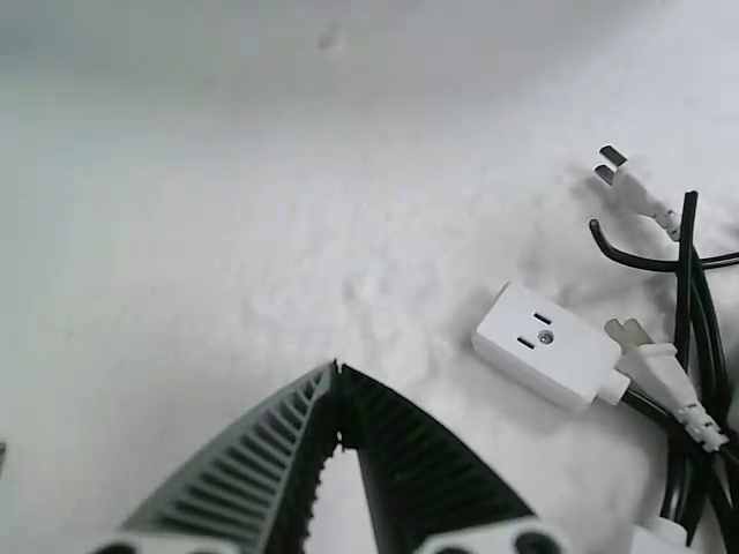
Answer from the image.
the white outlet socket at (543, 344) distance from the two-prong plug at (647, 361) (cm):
4
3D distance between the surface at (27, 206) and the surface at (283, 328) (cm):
20
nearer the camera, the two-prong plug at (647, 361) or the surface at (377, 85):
two-prong plug at (647, 361)
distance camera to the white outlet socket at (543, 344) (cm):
20
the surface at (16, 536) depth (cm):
21
